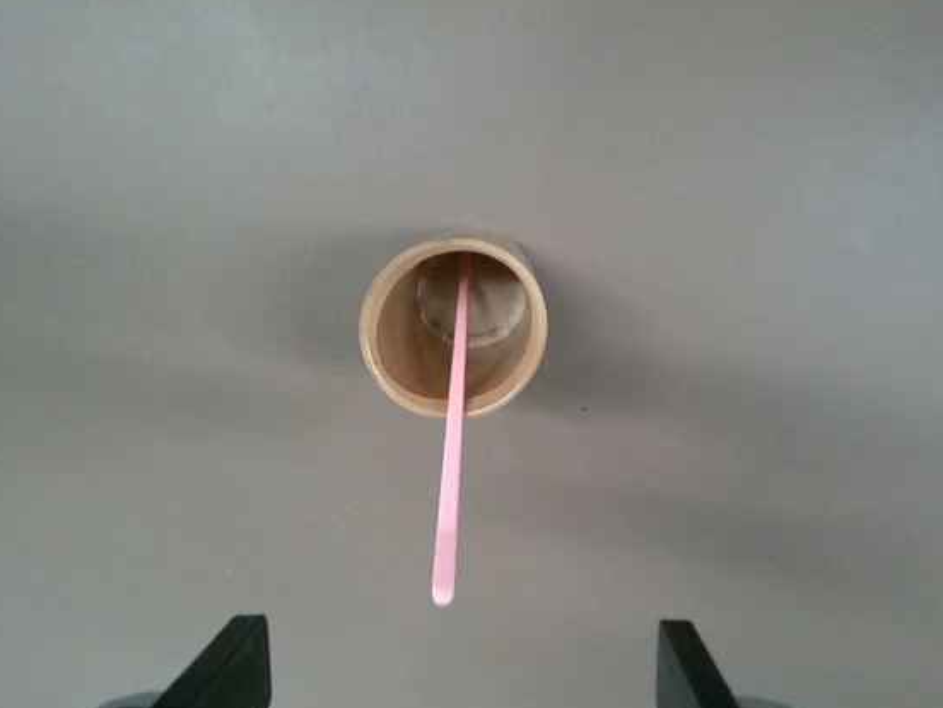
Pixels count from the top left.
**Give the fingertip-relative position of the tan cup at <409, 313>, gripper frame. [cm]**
4.6 cm to the left, 8.0 cm up, 22.2 cm forward

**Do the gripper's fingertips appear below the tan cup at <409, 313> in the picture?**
yes

